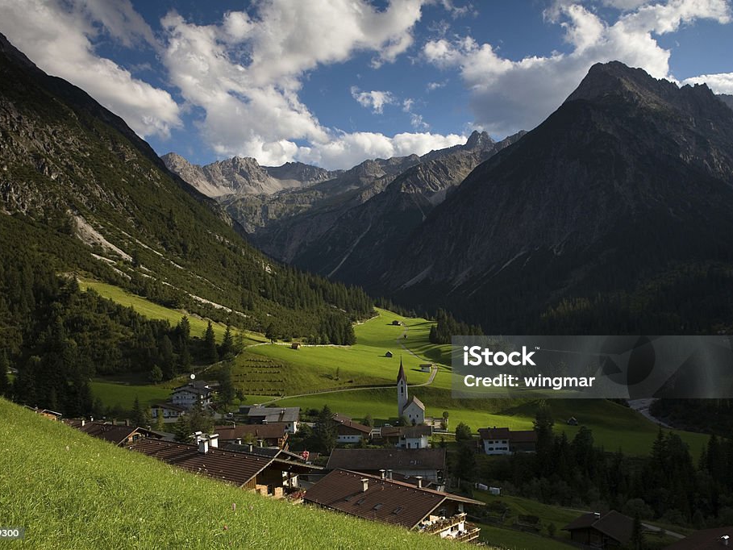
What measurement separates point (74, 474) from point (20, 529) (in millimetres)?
5704

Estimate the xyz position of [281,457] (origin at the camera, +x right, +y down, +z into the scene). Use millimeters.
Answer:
(-6618, 14204, 39018)

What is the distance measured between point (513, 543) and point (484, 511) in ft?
43.7

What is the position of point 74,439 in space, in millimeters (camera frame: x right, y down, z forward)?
(-15280, 8662, 26445)

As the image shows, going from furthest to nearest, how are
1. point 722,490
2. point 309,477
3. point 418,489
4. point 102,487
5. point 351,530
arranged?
1. point 722,490
2. point 309,477
3. point 418,489
4. point 351,530
5. point 102,487

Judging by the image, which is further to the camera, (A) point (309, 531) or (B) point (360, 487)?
(B) point (360, 487)

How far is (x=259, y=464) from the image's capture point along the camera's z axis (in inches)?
1226

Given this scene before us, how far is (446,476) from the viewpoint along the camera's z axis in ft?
237

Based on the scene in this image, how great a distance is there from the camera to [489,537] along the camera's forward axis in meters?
49.7

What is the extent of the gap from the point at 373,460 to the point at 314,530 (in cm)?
5122

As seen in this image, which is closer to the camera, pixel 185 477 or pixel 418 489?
pixel 185 477

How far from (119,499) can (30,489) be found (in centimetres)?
230

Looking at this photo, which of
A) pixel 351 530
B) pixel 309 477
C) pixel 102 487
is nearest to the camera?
pixel 102 487

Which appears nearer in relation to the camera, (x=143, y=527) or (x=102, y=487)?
(x=143, y=527)

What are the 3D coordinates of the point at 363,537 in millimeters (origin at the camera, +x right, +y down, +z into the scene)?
(-109, 9380, 17915)

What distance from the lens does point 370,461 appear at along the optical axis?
65.8 meters

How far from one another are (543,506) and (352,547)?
62.8m

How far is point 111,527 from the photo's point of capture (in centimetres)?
1218

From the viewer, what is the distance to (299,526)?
1734 cm

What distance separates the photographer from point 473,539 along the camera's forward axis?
4311 centimetres

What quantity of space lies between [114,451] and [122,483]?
1300cm

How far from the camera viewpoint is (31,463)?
16.0 meters

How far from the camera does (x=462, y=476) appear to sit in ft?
258
